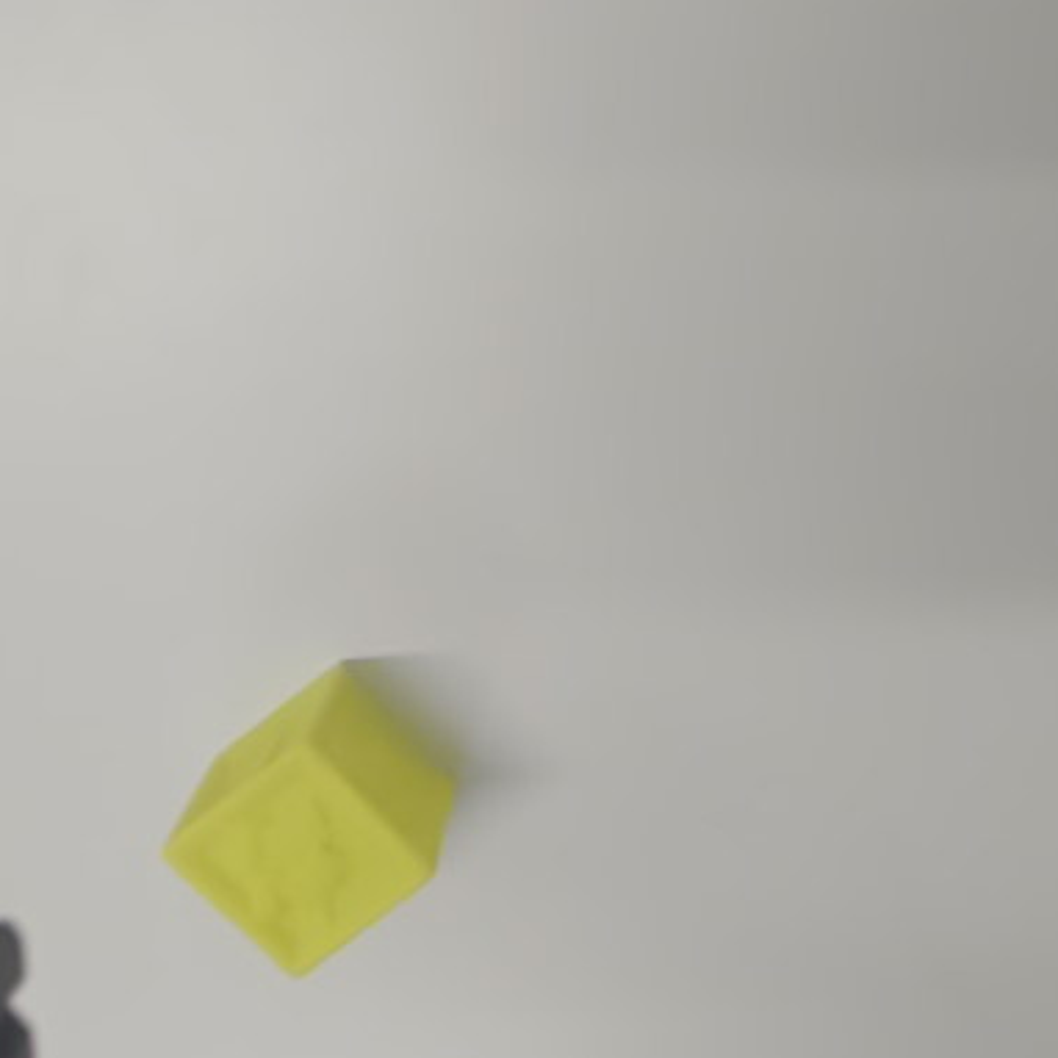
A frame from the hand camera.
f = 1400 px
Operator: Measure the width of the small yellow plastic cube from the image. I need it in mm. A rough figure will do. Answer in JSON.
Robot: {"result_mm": 82}
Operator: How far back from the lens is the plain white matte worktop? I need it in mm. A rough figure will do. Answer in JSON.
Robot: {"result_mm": 384}
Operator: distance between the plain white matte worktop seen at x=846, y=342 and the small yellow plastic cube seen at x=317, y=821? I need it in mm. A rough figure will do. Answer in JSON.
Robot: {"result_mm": 195}
